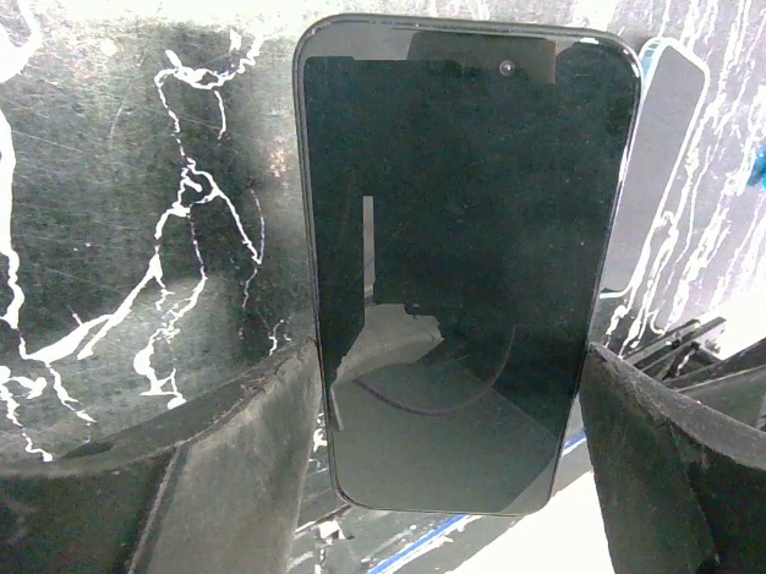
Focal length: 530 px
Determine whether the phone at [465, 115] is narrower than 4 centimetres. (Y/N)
N
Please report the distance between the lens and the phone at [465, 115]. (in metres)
0.108
